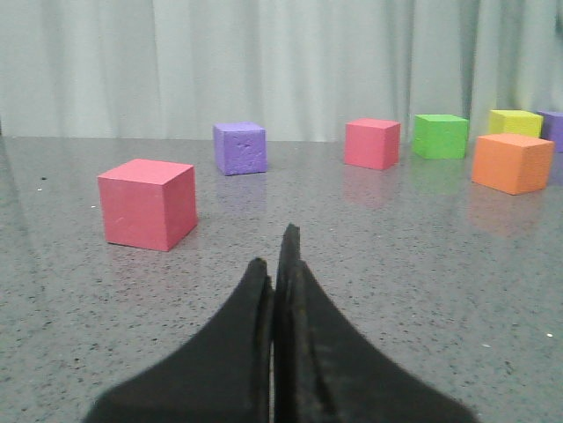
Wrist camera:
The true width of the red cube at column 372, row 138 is 0.077 meters.
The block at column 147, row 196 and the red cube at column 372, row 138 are 0.354 meters apart.
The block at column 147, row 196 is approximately 0.079 meters in width.
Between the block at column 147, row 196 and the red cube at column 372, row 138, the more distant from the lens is the red cube.
